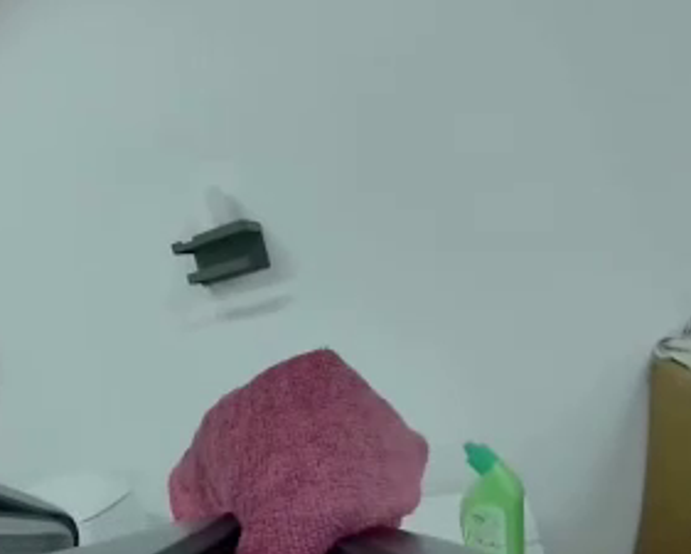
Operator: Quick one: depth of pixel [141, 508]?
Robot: about 683 mm
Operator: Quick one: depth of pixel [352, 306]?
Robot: about 737 mm
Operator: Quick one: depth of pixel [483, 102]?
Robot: about 680 mm
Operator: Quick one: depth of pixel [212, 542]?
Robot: about 74 mm
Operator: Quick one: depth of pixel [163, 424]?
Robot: about 821 mm
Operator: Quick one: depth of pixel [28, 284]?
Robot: about 879 mm
